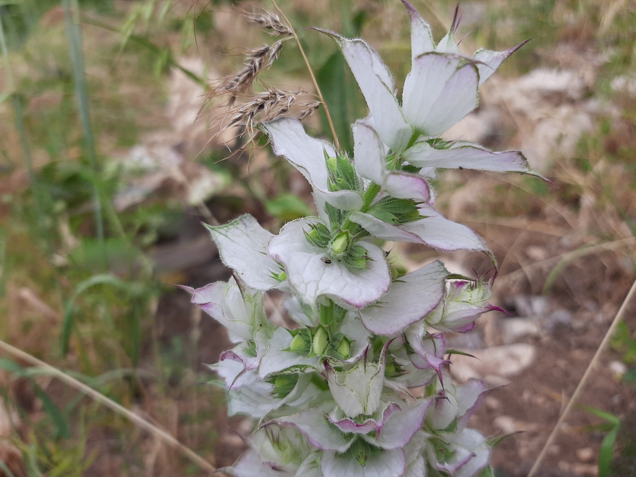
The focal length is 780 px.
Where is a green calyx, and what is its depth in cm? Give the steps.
Pixel: (395, 210)
Edges: (369, 208), (419, 211)
Apparent size = sqrt((419 - 369)^2 + (211 - 208)^2) = 50 px
Real size ≈ 1.1 cm
Depth = focal length * real size / apparent size = 780 * 1.1 / 50 = 17.2 cm
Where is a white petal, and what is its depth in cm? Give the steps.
Pixel: (424, 231)
Edges: (349, 217), (485, 244)
Apparent size = sqrt((485 - 349)^2 + (244 - 217)^2) = 139 px
Real size ≈ 3.0 cm
Depth = focal length * real size / apparent size = 780 * 3.0 / 139 = 16.8 cm
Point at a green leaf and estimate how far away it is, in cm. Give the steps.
Pixel: (336, 99)
Edges: (331, 55), (344, 149)
Apparent size = sqrt((344 - 331)^2 + (149 - 55)^2) = 95 px
Real size ≈ 3.8 cm
Depth = focal length * real size / apparent size = 780 * 3.8 / 95 = 31.2 cm
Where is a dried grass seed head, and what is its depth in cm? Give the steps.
Pixel: (269, 23)
Edges: (243, 11), (291, 34)
Apparent size = sqrt((291 - 243)^2 + (34 - 11)^2) = 53 px
Real size ≈ 1.3 cm
Depth = focal length * real size / apparent size = 780 * 1.3 / 53 = 19.1 cm
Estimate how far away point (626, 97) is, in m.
0.446
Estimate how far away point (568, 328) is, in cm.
33.9
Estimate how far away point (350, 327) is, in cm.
18.1
